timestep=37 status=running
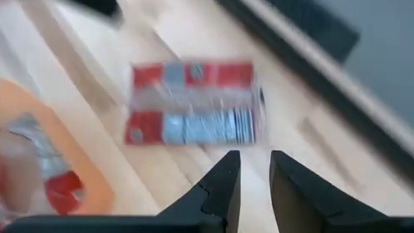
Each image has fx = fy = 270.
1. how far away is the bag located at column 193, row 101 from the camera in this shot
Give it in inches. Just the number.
13.5
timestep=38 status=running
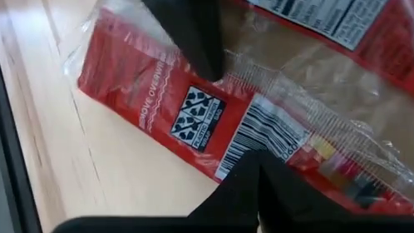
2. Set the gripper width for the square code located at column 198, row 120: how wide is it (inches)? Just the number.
0.8
